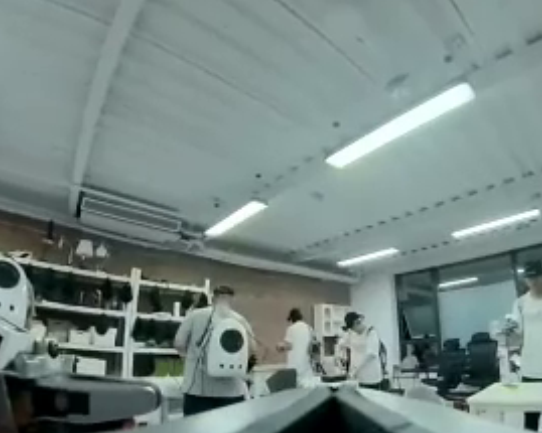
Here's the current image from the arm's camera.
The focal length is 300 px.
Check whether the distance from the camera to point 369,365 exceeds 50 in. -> yes
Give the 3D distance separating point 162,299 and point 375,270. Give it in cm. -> 380.3 cm
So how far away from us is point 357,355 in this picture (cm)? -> 311.3 cm
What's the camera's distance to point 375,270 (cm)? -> 554.5 cm
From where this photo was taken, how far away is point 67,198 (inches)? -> 149.5 in
